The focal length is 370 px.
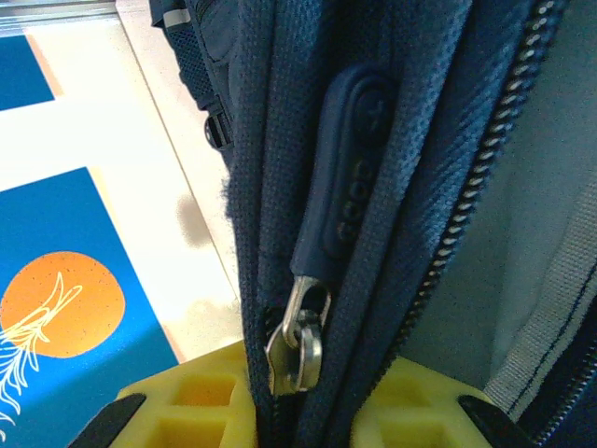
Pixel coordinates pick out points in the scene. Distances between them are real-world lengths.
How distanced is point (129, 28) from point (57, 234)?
333 mm

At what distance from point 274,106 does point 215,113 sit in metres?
0.267

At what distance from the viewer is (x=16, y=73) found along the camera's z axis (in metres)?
0.536

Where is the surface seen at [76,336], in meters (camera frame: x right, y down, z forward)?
(-0.340, 0.177, 0.561)

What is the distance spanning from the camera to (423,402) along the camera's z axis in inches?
2.47

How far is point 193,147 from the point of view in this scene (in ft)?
1.718

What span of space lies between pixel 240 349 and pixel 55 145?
0.612 metres

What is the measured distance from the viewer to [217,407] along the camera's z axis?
6.1 centimetres

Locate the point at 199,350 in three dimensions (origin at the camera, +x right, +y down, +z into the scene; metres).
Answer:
(-0.175, 0.232, 0.661)

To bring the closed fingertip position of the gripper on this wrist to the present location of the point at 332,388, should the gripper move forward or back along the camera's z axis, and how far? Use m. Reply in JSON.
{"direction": "back", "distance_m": 0.038}

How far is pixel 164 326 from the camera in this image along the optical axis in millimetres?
631

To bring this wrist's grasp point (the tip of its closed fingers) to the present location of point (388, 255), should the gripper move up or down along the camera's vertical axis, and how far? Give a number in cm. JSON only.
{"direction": "up", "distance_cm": 3.0}

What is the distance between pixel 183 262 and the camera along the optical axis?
0.651m

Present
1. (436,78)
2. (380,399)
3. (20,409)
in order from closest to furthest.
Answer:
(436,78) → (380,399) → (20,409)

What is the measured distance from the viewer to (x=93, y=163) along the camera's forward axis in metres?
0.583

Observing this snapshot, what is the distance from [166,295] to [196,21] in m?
0.486

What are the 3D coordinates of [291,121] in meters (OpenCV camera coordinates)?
(-0.001, -0.014, 0.049)

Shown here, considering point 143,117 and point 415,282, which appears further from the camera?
point 143,117

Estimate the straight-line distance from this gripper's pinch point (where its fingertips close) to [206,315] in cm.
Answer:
61.6

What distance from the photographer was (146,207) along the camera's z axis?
62.3 centimetres

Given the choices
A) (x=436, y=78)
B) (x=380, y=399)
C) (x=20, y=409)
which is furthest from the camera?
(x=20, y=409)

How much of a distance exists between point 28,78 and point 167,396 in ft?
2.161

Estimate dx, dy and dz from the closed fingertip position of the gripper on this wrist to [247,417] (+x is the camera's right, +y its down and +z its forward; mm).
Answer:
(-9, -3, -35)

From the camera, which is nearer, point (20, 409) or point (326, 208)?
point (326, 208)

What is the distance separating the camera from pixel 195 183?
1.915 ft

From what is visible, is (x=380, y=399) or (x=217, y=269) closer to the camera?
(x=380, y=399)

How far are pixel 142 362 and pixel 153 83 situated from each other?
45.3 cm
